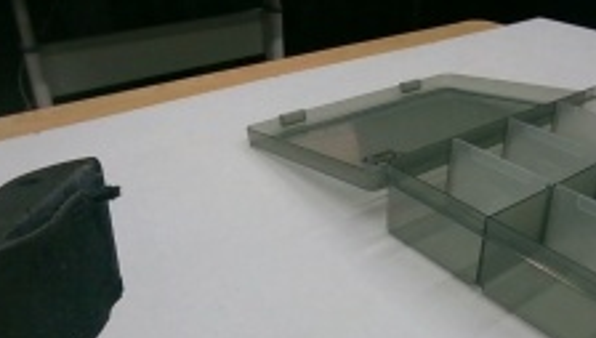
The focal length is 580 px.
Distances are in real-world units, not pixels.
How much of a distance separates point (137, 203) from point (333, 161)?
11.5cm

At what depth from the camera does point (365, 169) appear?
0.304 m

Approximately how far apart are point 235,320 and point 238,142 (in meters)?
0.186

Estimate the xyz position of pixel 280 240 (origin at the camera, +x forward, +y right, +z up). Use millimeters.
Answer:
(300, -8, -37)

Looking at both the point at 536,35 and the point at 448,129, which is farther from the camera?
the point at 536,35

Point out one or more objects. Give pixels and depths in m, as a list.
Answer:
- box [557,283]: 0.215 m

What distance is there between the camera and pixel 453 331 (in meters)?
0.233

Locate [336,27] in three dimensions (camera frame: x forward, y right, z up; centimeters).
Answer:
(167.1, 11.5, 40.0)

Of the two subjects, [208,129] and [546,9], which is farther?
[546,9]

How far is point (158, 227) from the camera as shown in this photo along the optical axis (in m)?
0.315

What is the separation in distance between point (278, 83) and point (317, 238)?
25.3cm

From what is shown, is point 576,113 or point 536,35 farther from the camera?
point 536,35

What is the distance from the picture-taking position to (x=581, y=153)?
0.293m

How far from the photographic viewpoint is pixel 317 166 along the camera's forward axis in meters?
0.342

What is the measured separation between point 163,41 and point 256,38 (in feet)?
0.731

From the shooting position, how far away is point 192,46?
1.429 m

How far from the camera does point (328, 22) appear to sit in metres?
1.657

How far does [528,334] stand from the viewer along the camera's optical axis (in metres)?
0.230
